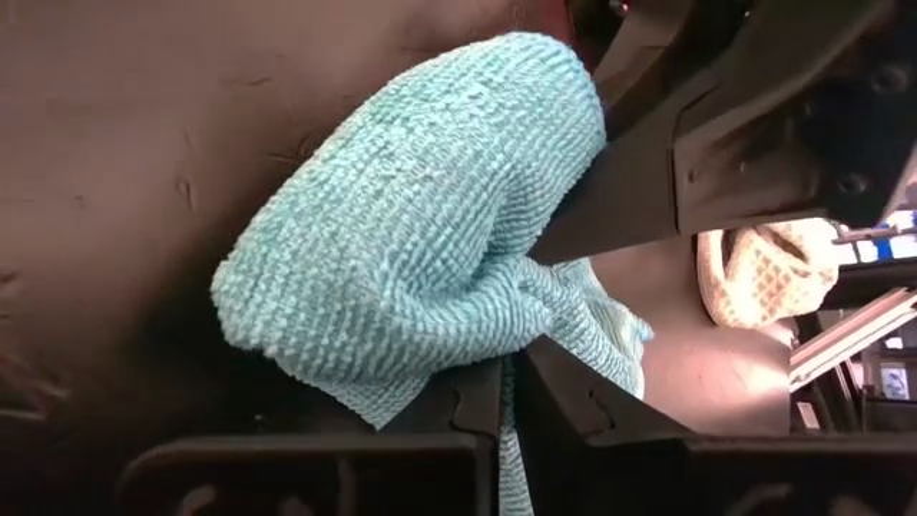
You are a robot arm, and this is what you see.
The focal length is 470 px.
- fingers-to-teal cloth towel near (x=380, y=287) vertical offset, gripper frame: 0.023 m up
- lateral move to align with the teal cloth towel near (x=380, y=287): 0.025 m to the left
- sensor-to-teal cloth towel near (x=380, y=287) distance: 0.082 m
